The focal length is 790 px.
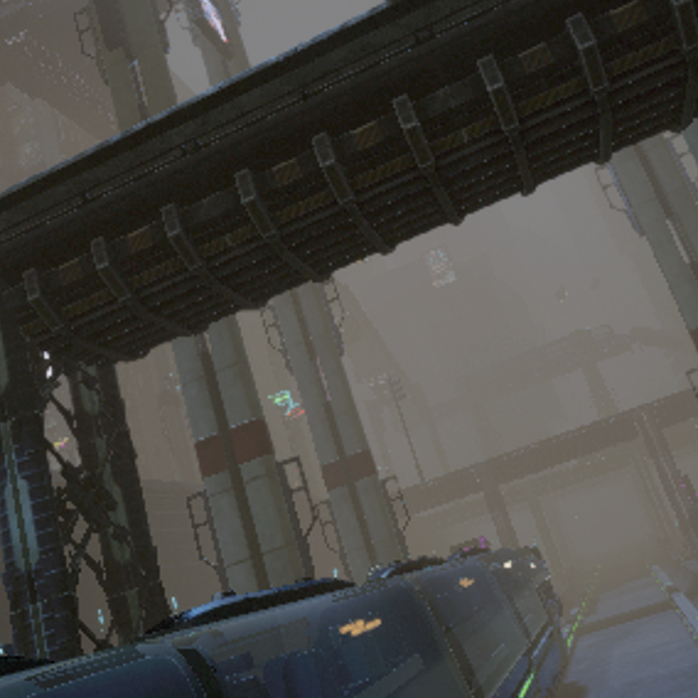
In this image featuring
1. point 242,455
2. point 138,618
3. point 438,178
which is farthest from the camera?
point 242,455

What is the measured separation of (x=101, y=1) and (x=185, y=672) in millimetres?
25517

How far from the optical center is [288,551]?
2142 cm

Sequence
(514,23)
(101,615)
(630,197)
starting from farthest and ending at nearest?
(101,615)
(630,197)
(514,23)

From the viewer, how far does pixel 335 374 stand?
3335 cm

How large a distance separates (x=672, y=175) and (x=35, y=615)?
2751 centimetres

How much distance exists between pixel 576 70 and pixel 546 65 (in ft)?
1.48

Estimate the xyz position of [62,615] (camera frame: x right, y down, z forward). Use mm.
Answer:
(-4349, 4057, 12127)

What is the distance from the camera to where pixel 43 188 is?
12.6 m

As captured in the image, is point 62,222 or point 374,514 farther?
point 374,514

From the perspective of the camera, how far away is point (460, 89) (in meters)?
11.4

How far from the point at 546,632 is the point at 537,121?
20.2m

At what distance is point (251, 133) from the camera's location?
39.6ft

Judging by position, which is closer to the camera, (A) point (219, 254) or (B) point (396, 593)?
(A) point (219, 254)

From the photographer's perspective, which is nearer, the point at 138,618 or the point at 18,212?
the point at 18,212

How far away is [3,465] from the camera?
13.0m

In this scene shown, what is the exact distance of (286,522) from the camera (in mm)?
21758

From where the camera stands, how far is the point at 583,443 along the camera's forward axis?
6243cm

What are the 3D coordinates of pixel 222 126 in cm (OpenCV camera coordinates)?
(-200, -355, 1252)

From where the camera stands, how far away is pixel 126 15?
27135mm

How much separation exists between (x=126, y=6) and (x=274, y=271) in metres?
18.5

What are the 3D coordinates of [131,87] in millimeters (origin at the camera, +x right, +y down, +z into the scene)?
(-7317, -8852, 26601)

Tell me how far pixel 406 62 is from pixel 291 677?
864cm
